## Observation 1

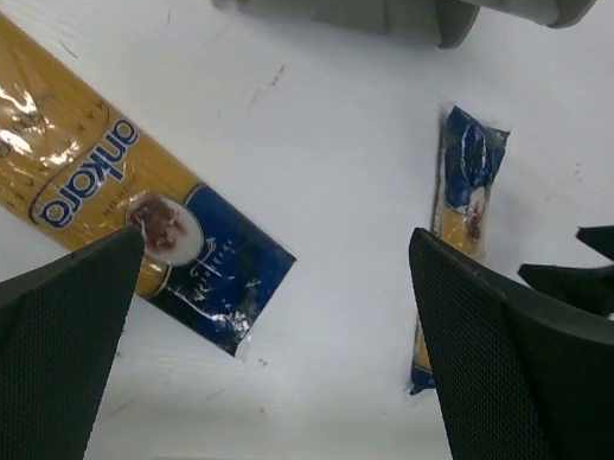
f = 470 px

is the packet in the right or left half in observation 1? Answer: left
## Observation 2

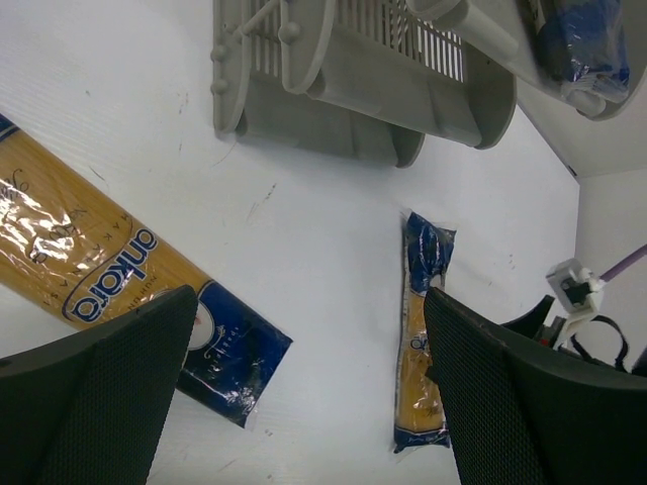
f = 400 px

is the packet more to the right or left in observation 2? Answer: left
